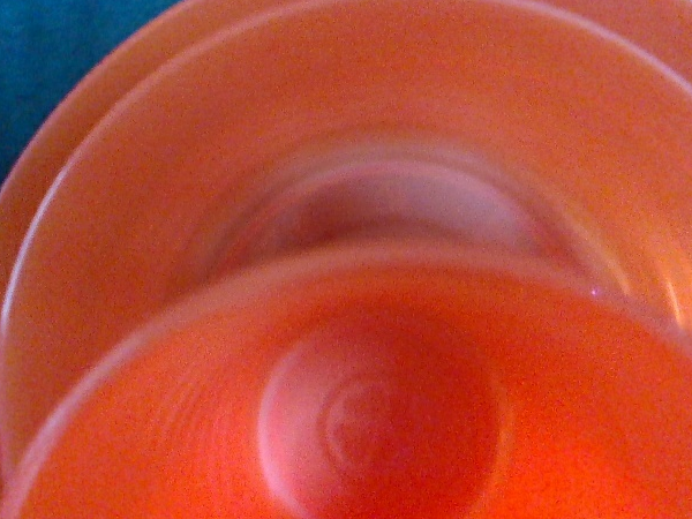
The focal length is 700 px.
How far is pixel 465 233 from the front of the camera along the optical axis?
0.481ft

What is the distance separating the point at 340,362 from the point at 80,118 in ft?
0.229

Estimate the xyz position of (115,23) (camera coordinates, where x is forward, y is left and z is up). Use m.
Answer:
(0.152, 0.049, 0.051)

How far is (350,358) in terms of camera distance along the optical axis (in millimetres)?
146

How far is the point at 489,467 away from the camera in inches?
5.73

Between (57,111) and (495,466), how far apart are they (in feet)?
0.363

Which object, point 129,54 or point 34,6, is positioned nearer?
point 129,54

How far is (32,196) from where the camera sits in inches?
5.16

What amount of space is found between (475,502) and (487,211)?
0.060 meters

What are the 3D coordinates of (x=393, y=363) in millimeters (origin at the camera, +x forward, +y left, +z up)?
(146, -10, -22)

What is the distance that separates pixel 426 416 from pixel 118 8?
0.109 metres

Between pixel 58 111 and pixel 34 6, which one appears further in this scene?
pixel 34 6

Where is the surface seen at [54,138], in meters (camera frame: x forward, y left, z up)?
(0.131, 0.054, 0.022)

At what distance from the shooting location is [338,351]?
14.6 cm

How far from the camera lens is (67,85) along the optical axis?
151mm

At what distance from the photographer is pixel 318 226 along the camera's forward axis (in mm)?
147

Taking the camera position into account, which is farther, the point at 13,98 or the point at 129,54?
the point at 13,98

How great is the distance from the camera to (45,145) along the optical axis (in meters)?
0.131

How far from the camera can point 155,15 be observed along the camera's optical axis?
0.152m

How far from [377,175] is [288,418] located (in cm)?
5.4

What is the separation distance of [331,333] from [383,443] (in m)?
0.025
